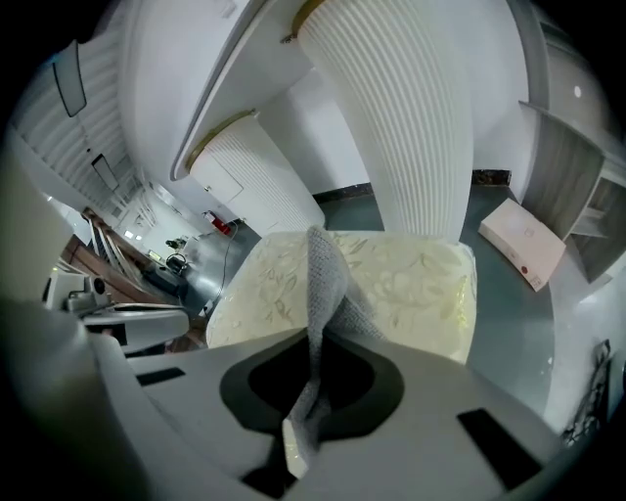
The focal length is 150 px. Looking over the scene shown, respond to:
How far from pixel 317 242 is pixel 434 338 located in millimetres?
98

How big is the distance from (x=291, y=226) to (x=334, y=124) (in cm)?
56.3

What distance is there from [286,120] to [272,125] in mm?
96

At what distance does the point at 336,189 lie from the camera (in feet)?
3.103

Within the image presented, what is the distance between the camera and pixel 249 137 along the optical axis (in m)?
0.476

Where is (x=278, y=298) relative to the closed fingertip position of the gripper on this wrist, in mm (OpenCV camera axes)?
(-35, -3, 52)

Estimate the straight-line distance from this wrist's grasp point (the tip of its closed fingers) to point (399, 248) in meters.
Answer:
0.099

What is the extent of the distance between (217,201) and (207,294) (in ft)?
3.832

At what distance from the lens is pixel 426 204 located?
28.7cm

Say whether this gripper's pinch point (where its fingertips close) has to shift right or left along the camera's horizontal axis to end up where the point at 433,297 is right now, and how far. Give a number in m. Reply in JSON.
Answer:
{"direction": "right", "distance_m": 0.087}

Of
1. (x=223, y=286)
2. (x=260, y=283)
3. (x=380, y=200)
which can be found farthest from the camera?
(x=223, y=286)

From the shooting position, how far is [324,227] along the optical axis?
891 millimetres

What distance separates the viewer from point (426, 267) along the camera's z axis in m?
0.097

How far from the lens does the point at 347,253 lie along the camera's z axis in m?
0.145

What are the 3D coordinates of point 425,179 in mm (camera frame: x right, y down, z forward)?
(223, -151, 241)

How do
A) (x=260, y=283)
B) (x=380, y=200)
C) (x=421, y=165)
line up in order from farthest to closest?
(x=380, y=200)
(x=421, y=165)
(x=260, y=283)

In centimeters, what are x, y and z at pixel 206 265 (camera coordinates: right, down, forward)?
(-157.4, 16.7, 184.8)

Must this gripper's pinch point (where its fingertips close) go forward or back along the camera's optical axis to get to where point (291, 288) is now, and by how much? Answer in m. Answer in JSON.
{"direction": "forward", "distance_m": 0.051}

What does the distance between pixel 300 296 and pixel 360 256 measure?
7.0 centimetres

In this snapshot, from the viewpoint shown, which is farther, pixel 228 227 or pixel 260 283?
pixel 228 227

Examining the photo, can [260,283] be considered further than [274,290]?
Yes

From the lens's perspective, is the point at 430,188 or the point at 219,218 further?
the point at 219,218

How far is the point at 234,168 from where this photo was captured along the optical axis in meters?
0.494

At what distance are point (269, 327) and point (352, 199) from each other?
0.972m

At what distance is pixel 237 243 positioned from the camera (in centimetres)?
162.1

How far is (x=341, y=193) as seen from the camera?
0.958 m

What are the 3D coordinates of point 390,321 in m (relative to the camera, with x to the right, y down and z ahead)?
(0.051, 0.046, 0.090)
